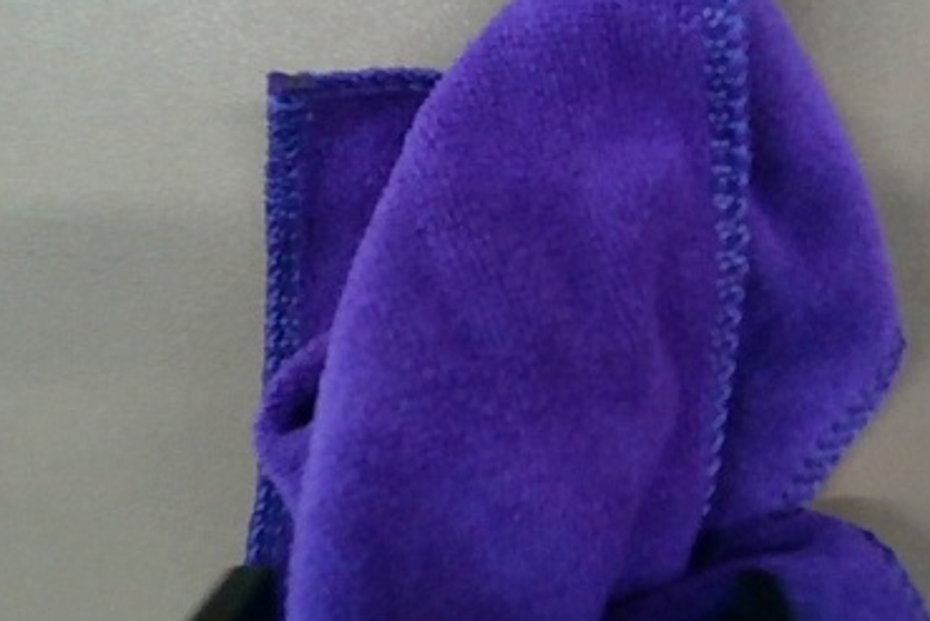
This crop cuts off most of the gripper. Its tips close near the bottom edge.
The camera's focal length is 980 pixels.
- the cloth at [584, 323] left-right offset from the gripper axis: 1.1 centimetres to the right.
